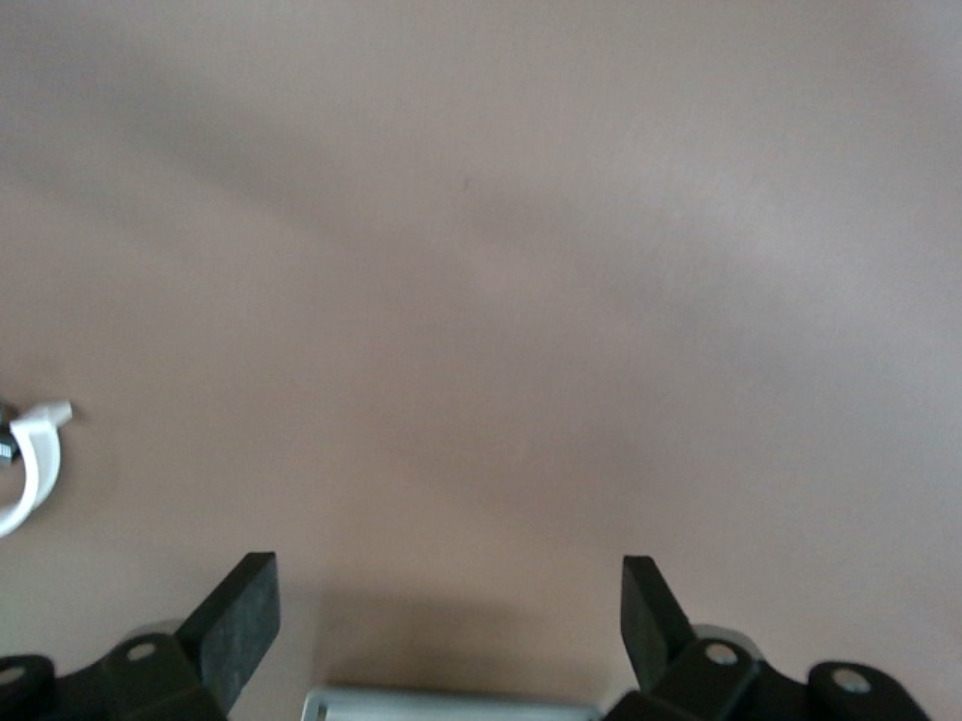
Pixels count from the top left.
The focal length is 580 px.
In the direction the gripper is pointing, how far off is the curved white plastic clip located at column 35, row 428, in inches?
8.3 in.

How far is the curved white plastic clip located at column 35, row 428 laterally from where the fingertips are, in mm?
Left 283 mm.

